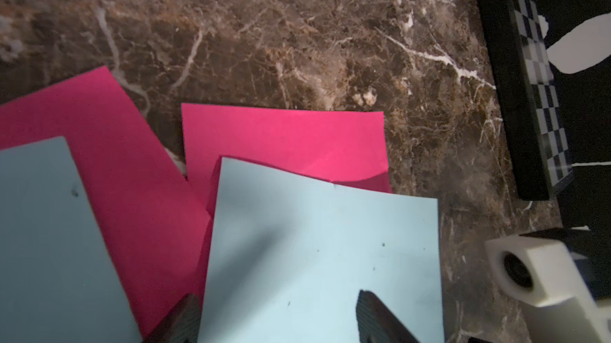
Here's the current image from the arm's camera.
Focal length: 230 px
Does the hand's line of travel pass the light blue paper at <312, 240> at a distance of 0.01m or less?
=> No.
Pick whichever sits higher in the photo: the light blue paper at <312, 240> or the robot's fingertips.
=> The light blue paper at <312, 240>.
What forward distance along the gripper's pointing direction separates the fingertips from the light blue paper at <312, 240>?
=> ~4.0cm.
